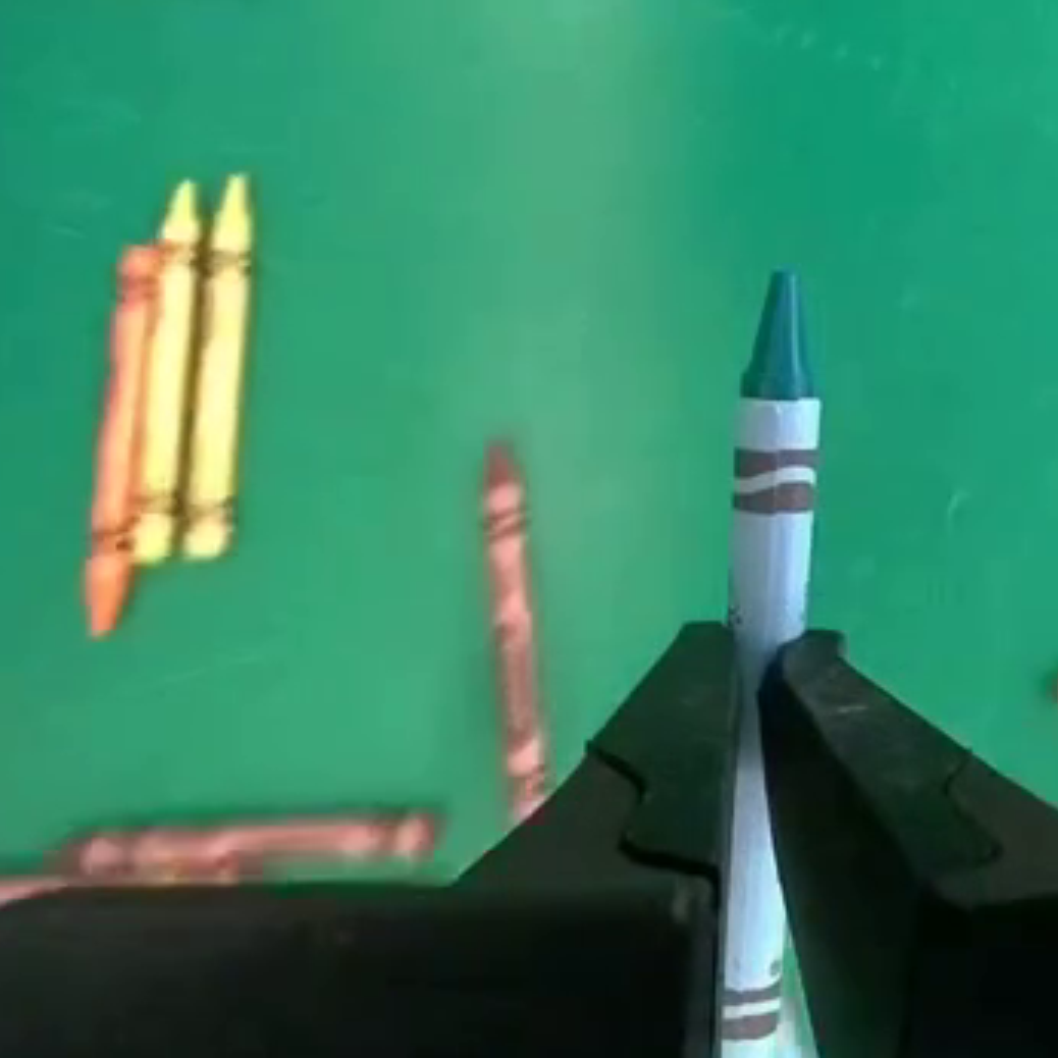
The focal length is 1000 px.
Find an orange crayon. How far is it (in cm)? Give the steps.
Pixel: (111, 521)
Opposite edges: (104, 632), (136, 245)
Size in pixels = √((136 − 104)² + (632 − 245)²) = 388 px
True size ≈ 9.4 cm
Depth = focal length × true size ÷ size in pixels = 1000 × 9.4 ÷ 388 = 24.2 cm
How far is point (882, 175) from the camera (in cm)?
24.5
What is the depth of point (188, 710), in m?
0.237
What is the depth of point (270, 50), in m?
0.248
